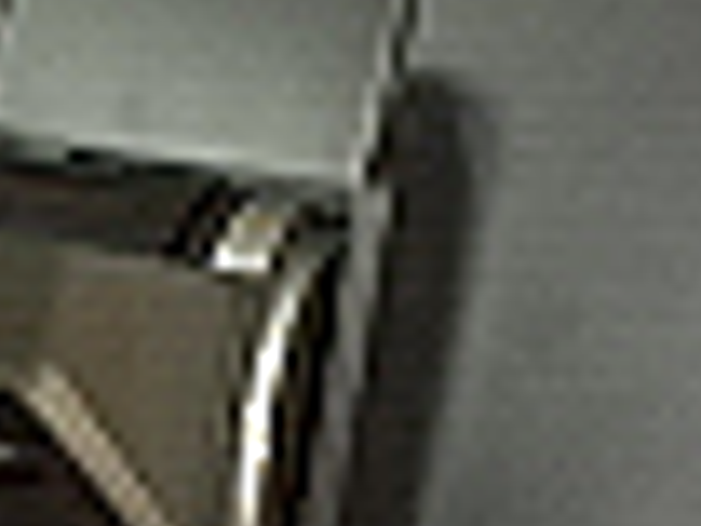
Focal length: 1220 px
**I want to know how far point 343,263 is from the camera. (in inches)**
14.4

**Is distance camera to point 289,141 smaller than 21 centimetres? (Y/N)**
N.

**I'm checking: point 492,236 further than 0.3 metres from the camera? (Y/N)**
Y.

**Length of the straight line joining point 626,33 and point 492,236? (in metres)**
0.081

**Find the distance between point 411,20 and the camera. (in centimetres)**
42.5

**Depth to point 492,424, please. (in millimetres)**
398

